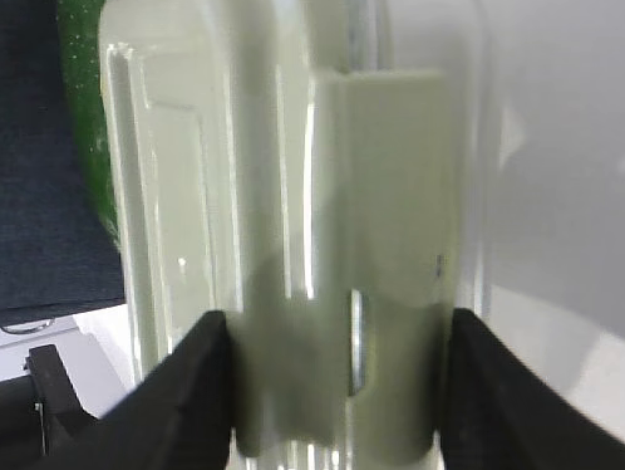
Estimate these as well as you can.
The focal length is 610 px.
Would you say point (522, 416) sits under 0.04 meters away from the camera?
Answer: no
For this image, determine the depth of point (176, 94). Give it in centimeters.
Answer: about 12.4 centimeters
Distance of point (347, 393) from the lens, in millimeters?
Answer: about 102 millimeters
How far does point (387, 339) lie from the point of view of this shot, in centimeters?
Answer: about 10.0 centimeters
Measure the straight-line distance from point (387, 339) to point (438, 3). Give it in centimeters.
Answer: about 8.7 centimeters
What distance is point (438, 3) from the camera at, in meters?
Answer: about 0.145 meters
